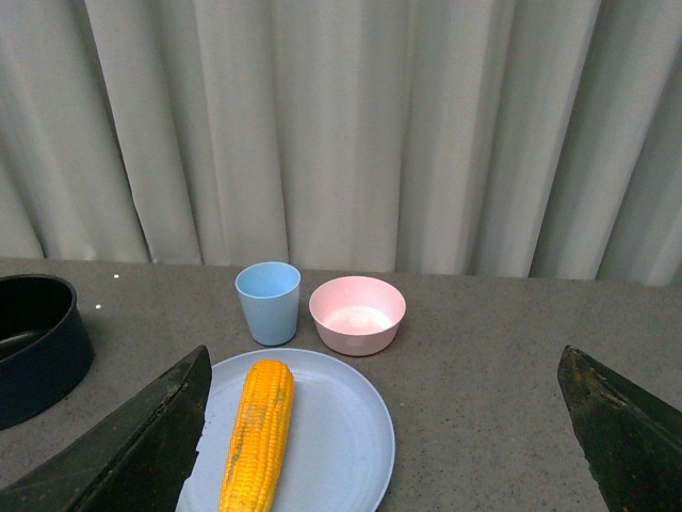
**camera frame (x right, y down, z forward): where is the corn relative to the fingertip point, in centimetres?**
-7.8, 11.6, 27.9

